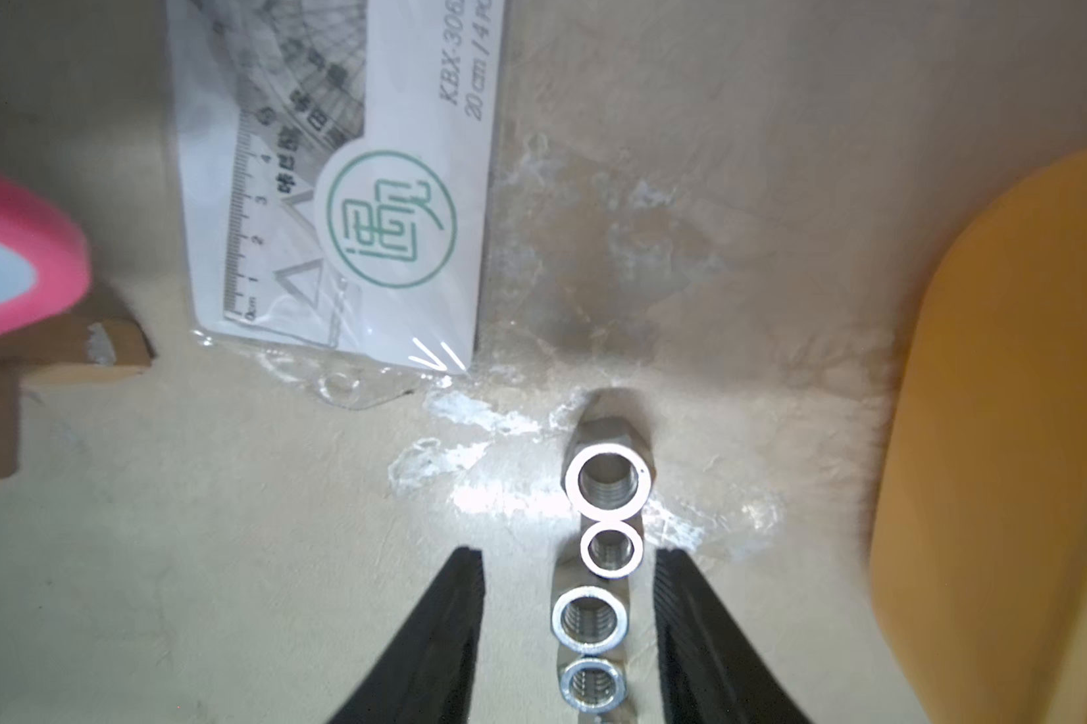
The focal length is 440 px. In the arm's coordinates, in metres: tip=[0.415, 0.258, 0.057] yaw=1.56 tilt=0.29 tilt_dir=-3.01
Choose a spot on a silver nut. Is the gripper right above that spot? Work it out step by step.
Silver nut: pixel (608, 454)
Where the gripper would land: (576, 494)
Offset right in the image ≈ 0.010 m
Offset up in the image ≈ 0.008 m
Image right, in the arm's axes = (cos(yaw), sin(yaw)) = (cos(1.56), sin(1.56)) = (0.011, 1.000)
Image up, in the arm's axes = (-sin(yaw), cos(yaw)) = (-1.000, 0.011)
Move = offset right × image right + offset up × image up = 0.010 × (0.011, 1.000) + 0.008 × (-1.000, 0.011) = (-0.008, 0.010) m
New position = tip + move = (0.415, 0.258) + (-0.008, 0.010) = (0.407, 0.268) m
Distance to move = √((-0.008)² + 0.010²) = 0.013 m
Lined up (within 0.02 m)? 0.013 < 0.02, so yes
